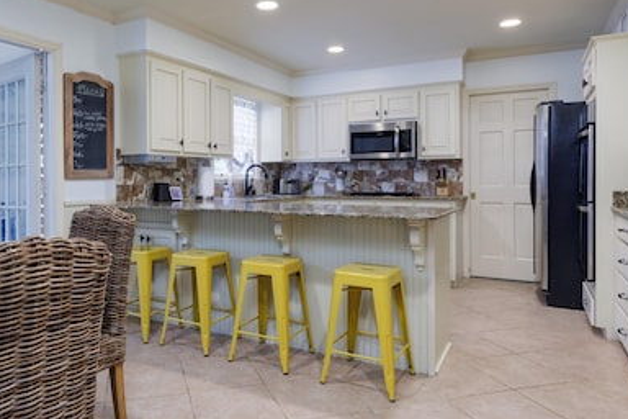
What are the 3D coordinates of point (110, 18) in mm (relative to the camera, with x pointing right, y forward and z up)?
(-1642, 3484, 1535)

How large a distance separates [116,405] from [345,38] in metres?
3.62

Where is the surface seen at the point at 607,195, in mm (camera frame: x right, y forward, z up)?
(1953, 3427, 109)

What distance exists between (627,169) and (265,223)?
245 cm

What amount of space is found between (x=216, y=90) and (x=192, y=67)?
1.27ft

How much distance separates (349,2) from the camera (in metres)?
3.47

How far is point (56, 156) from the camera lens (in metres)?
3.13

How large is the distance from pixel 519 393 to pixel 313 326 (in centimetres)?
115

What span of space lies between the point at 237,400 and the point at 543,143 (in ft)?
10.6

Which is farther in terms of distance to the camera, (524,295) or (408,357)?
(524,295)

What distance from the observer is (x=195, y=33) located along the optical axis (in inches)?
156

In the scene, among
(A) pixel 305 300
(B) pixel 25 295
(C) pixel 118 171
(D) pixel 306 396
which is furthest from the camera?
(C) pixel 118 171

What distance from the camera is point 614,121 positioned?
3396 millimetres

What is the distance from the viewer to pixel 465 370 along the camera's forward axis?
2.83 meters

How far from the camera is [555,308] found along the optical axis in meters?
4.21

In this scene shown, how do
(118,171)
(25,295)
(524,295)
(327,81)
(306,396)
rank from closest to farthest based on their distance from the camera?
(25,295) < (306,396) < (118,171) < (524,295) < (327,81)

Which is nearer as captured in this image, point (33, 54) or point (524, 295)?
point (33, 54)

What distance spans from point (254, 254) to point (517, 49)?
363cm

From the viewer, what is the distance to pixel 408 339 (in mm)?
2713

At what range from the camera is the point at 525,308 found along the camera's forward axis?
4189mm

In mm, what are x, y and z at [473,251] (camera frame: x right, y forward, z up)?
(1698, 5382, -437)

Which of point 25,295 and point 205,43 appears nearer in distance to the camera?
point 25,295

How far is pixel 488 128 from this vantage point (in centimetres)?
525
